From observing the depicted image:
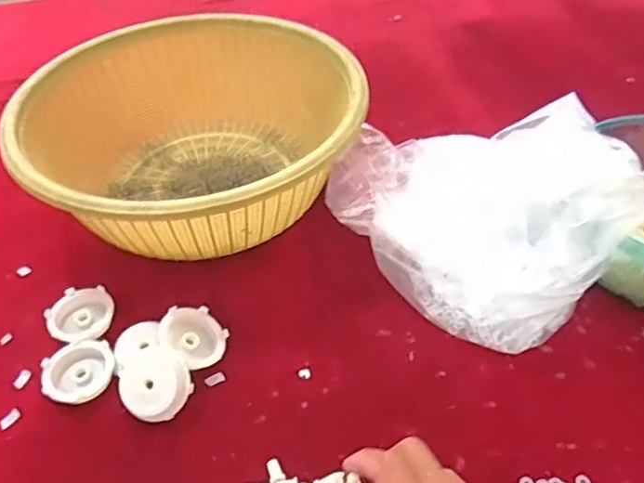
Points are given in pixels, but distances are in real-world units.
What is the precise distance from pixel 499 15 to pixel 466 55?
0.115 metres

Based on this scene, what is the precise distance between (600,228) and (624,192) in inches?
1.70

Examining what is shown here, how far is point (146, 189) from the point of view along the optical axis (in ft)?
2.117

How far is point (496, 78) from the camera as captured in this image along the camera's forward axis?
0.839 m

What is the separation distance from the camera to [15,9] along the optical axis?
3.163 ft

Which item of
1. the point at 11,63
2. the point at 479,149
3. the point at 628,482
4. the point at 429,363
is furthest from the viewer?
the point at 11,63

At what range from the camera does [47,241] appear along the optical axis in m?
0.597

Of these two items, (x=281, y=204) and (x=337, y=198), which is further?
(x=337, y=198)

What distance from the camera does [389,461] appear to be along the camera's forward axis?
0.361 metres

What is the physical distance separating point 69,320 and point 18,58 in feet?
1.776

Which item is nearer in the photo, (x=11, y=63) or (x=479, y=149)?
(x=479, y=149)

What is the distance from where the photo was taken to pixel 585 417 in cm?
45.5

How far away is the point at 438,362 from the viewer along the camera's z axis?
1.608 feet

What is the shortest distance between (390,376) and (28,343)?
1.082 feet

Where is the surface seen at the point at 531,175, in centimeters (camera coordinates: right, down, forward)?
(18.9, -6.0, 52.0)

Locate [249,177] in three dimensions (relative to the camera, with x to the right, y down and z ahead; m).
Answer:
(-0.082, -0.072, 0.635)

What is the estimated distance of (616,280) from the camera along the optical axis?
1.686ft

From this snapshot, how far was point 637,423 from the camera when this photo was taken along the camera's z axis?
448 millimetres

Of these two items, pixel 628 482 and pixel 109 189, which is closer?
pixel 628 482

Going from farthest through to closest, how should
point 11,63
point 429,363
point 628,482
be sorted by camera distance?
1. point 11,63
2. point 429,363
3. point 628,482

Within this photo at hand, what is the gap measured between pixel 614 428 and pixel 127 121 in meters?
0.611

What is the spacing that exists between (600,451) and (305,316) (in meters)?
0.259

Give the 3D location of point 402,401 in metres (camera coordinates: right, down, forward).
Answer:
(0.066, 0.132, 0.467)
